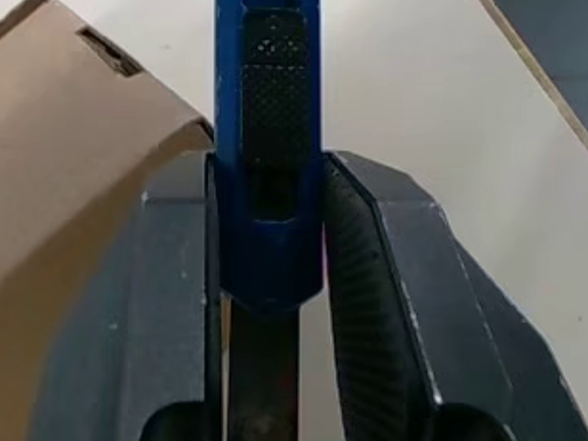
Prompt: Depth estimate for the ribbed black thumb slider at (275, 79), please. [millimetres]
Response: Roughly 102 millimetres.

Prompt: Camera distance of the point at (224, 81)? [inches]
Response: Somewhere near 4 inches.

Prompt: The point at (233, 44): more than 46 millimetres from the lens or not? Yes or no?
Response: Yes.

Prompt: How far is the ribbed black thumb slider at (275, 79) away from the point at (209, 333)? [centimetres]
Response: roughly 5 centimetres

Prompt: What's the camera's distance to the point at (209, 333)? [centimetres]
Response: About 7 centimetres from the camera.

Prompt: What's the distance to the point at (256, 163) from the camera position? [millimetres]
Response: 99 millimetres.

